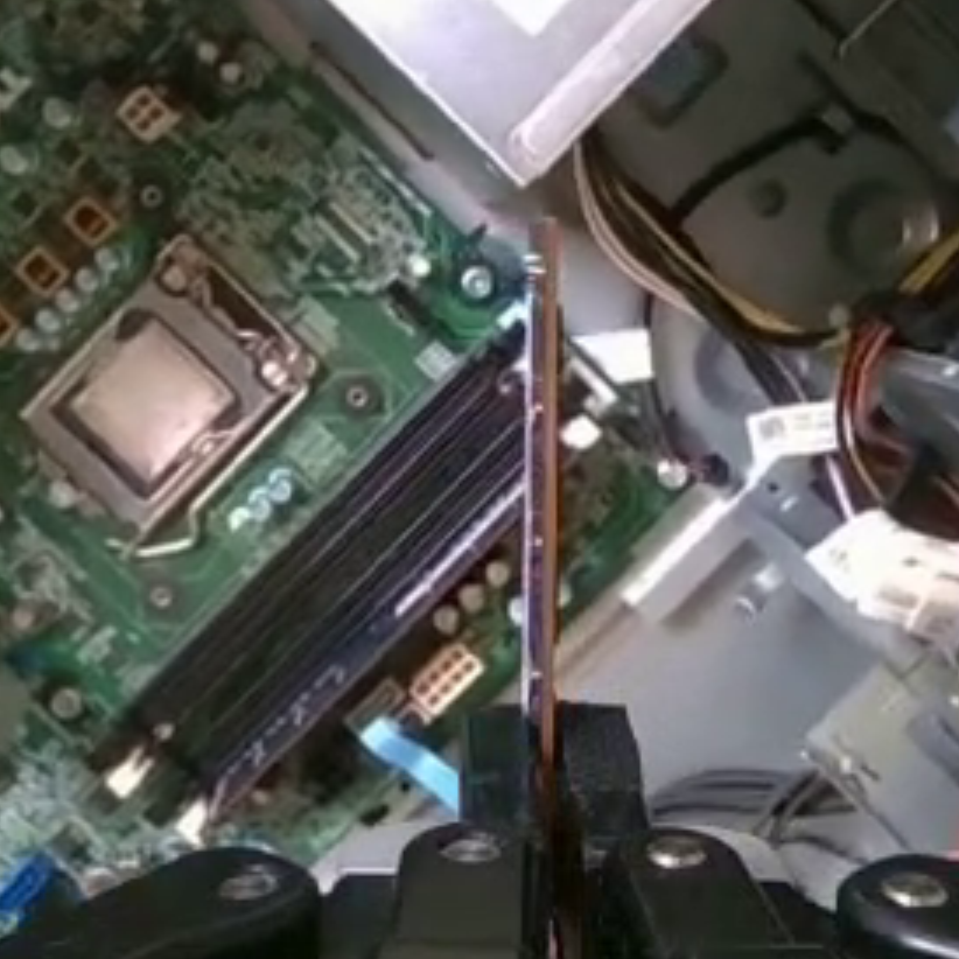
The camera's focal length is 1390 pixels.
Gust hitting the processor socket at pixel <194, 372> on its centre-facing side: would it move right or left in the photo?
left
With the camera turning leftward, would whatever is at the centre of the current view leave the shot earlier or later than the processor socket at pixel <194, 372>?
earlier
Scanning this image right to left, as in Arabic, would you reach the motherboard at pixel <92, 355> before or after the centre?
after
